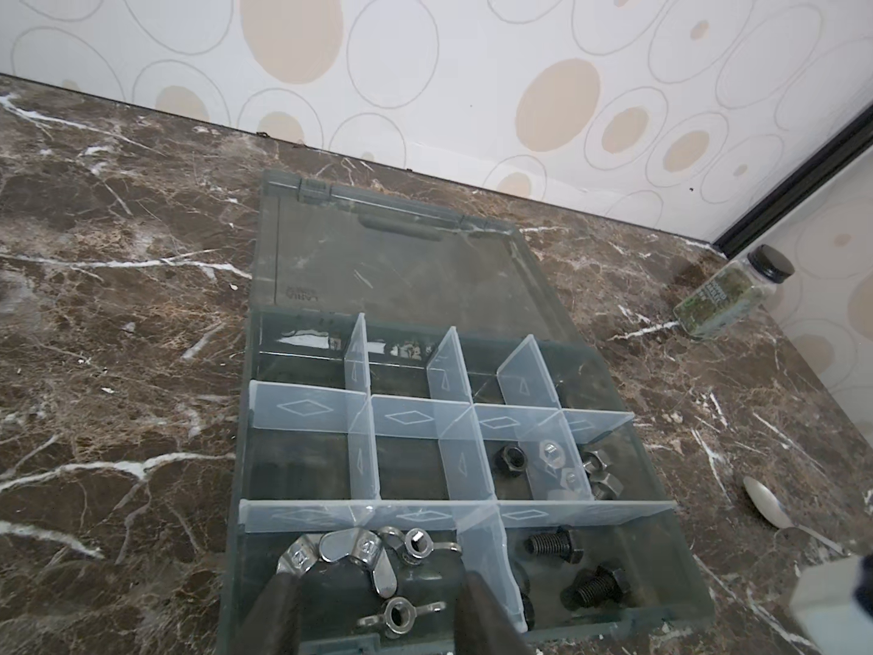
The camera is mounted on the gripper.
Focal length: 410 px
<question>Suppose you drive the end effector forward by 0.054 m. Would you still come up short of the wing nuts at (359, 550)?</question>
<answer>Yes</answer>
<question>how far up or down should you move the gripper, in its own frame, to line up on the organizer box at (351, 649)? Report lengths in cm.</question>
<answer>It's 10.9 cm down.</answer>
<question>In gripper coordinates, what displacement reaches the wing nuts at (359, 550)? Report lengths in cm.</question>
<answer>It's 0.8 cm left, 11.4 cm down and 11.1 cm forward.</answer>
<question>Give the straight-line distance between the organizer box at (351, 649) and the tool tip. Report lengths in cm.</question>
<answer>The gap is 12.3 cm.</answer>
